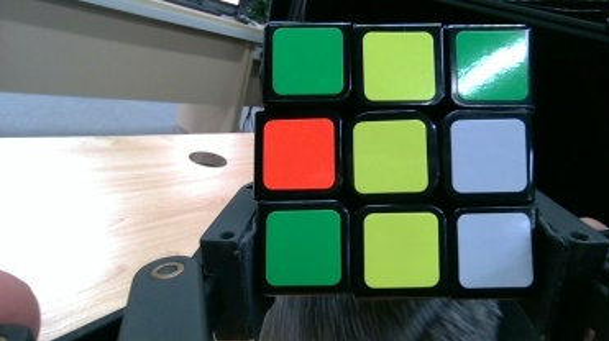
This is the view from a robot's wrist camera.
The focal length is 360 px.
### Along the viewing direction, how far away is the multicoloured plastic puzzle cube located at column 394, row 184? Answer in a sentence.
Measured from the camera, the multicoloured plastic puzzle cube located at column 394, row 184 is 8.2 centimeters away.

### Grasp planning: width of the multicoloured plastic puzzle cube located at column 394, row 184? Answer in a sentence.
Width-wise, the multicoloured plastic puzzle cube located at column 394, row 184 comes in at 6.3 centimeters.

